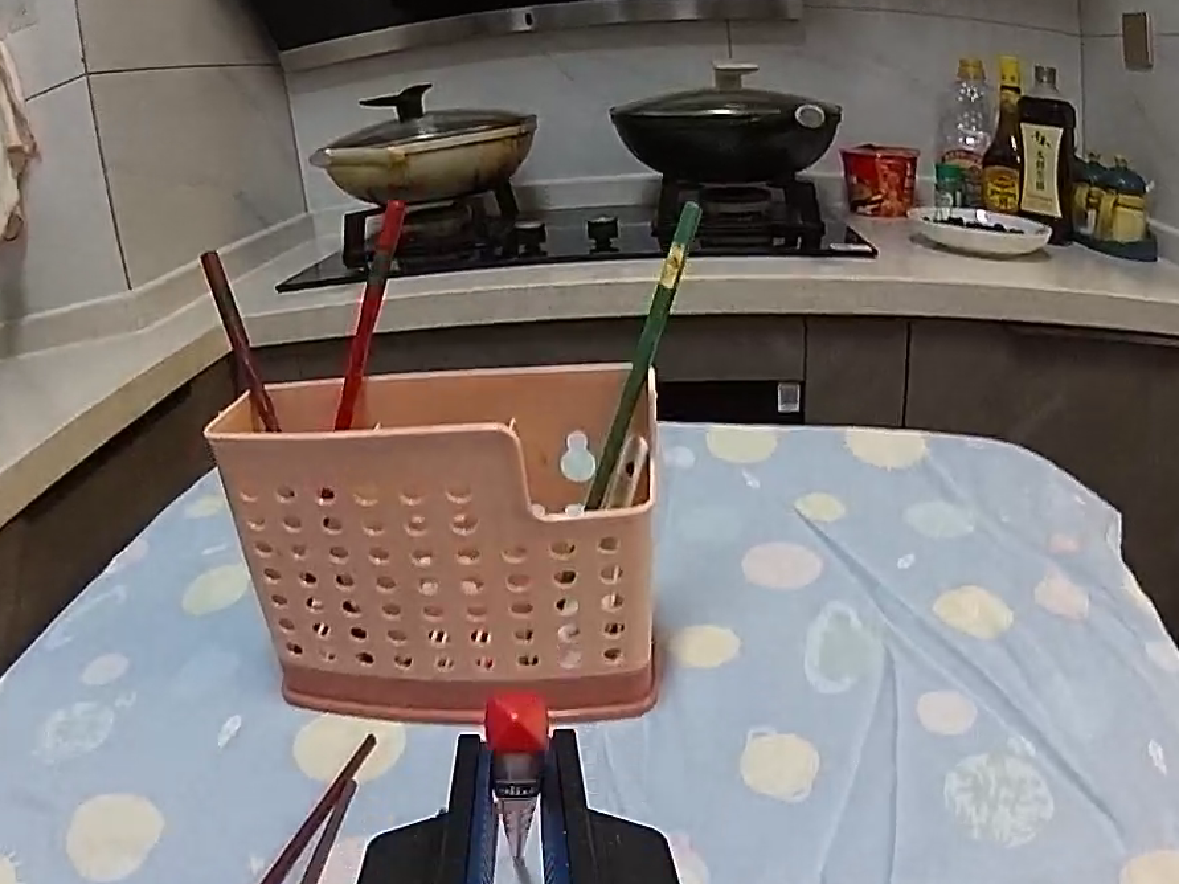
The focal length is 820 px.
Operator: What's the depth to the red-capped chopstick in inches? Reply in plain English.
Robot: I'd say 4.7 in.
Operator: Am I right that the pink basket is wider than 3.7 in? Write 1 for yes and 0 for no.
Robot: 1
Operator: Depth estimate for the pink basket, please. (in inches) Reply in plain English.
Robot: 13.2 in from the camera.
